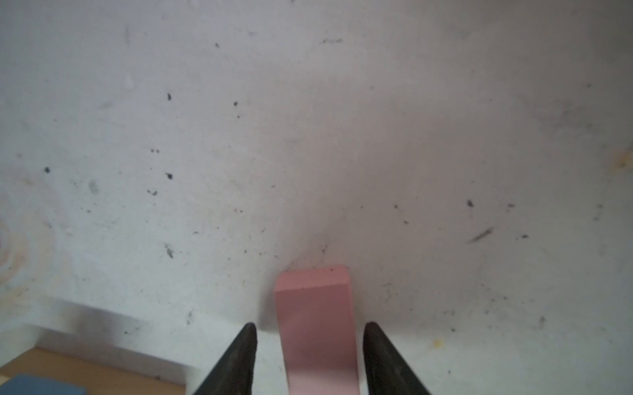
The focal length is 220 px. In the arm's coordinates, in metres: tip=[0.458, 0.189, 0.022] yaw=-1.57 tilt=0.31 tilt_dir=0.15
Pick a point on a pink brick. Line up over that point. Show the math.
Pink brick: pixel (316, 325)
Where the gripper would land: (307, 336)
Error right in the image ~ 0.004 m
Error up in the image ~ 0.010 m
Image right, in the arm's axes = (cos(yaw), sin(yaw)) = (cos(-1.57), sin(-1.57)) = (0.001, -1.000)
Image up, in the arm's axes = (-sin(yaw), cos(yaw)) = (1.000, 0.001)
Move = error right * image right + error up * image up = 0.004 * (0.001, -1.000) + 0.010 * (1.000, 0.001) = (0.010, -0.004) m
Goal = tip + move = (0.458, 0.189) + (0.010, -0.004) = (0.468, 0.185) m
Distance to move = sqrt(0.010**2 + (-0.004)**2) = 0.011 m
Already lined up (within 0.02 m)? 0.011 < 0.02, so yes
